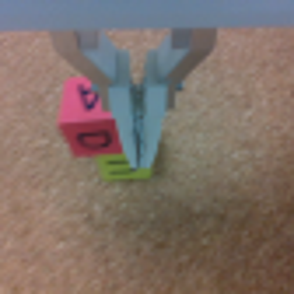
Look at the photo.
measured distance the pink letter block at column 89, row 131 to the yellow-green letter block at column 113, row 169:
1.9 in
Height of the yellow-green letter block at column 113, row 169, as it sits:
1.2 in
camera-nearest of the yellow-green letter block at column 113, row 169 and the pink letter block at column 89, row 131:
The pink letter block
